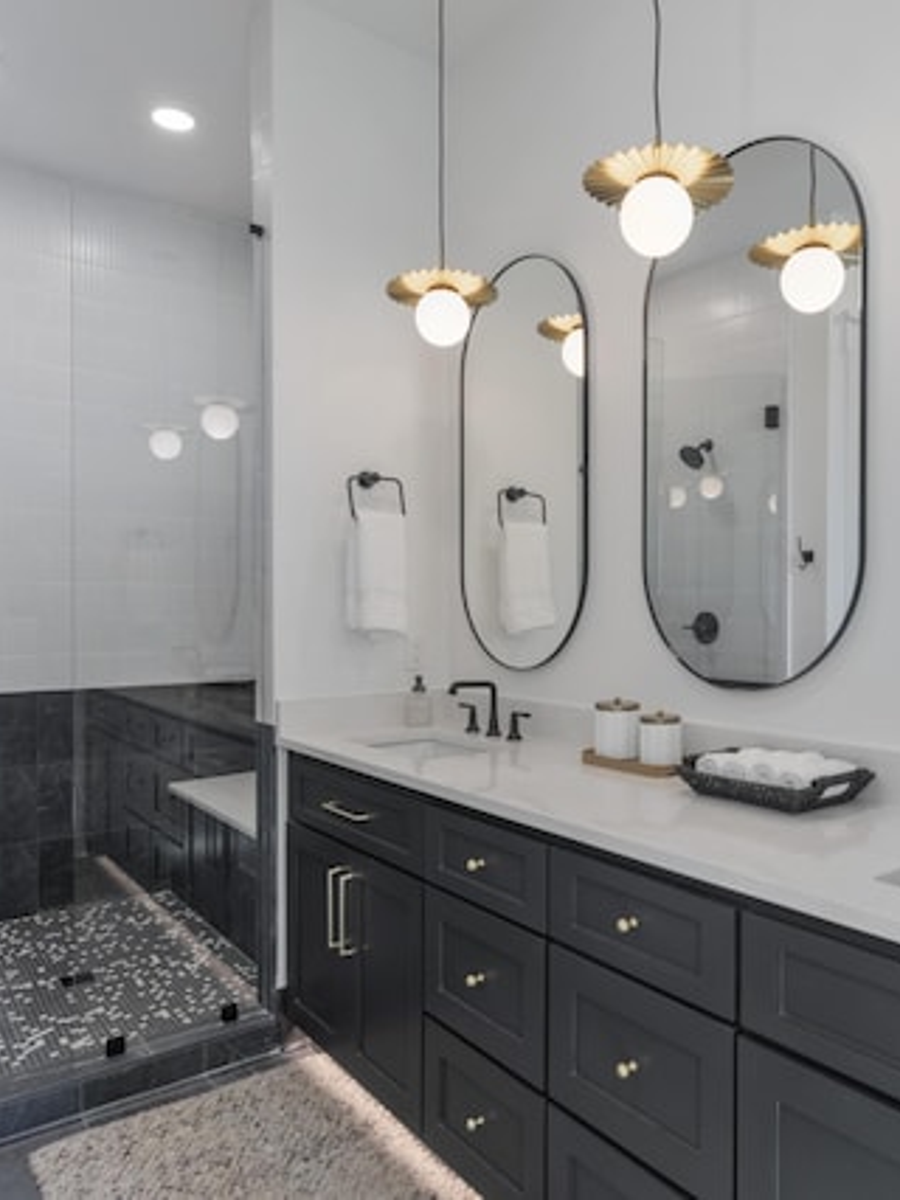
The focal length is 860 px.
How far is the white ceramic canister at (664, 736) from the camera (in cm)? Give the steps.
Edges: (661, 710), (661, 768)
Actual span ≈ 13.9 cm
Apparent span = 768 - 710 = 58 px
Distance from the camera = focal length * actual span / apparent span = 860 * 13.9 / 58 = 206.1 cm
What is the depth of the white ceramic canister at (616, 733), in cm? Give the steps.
Edges: (617, 697), (617, 761)
Actual span ≈ 15.8 cm
Apparent span = 761 - 697 = 64 px
Distance from the camera = focal length * actual span / apparent span = 860 * 15.8 / 64 = 212.3 cm
